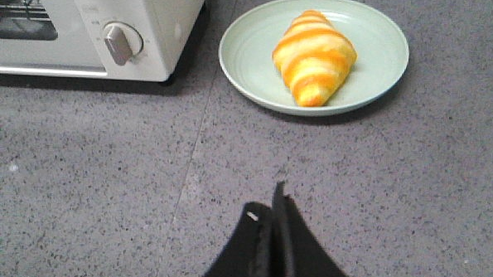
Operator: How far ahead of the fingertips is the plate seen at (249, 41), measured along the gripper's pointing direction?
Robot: around 0.369 m
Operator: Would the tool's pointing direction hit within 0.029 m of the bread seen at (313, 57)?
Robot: no
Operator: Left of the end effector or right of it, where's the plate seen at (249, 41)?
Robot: left
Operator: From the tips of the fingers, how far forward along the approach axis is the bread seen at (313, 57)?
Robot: around 0.285 m
